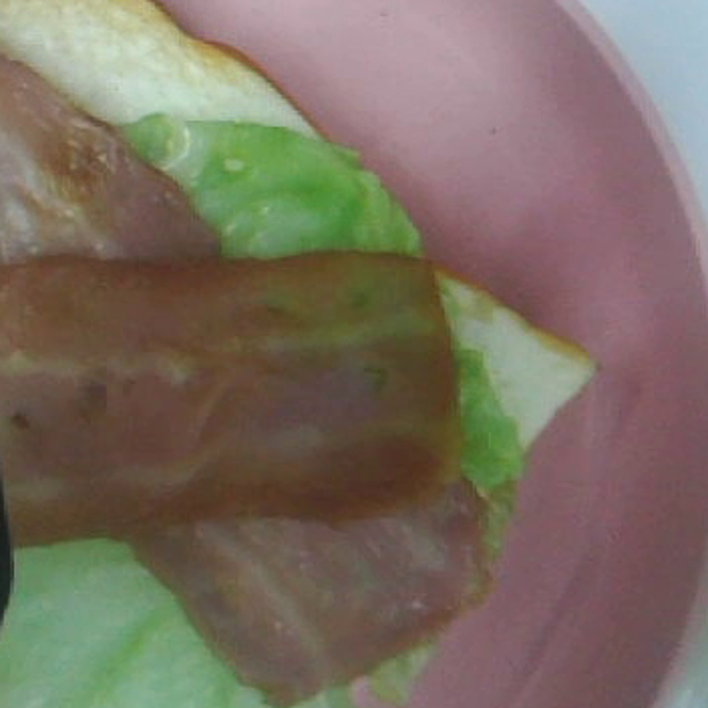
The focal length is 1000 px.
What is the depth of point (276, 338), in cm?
16.6
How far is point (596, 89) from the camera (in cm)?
18.4
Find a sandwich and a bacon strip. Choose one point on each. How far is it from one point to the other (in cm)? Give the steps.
Sandwich: at (31, 175), depth: about 15.6 cm
Bacon strip: at (143, 393), depth: about 15.7 cm
Difference across the image: about 3.8 cm
Depth difference = 15.7 - 15.6 = 0.1 cm
Distance = sqrt(difference across the image^2 + depth difference^2) = sqrt(3.8^2 + 0.1^2) = 3.8 cm
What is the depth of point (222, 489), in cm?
16.3
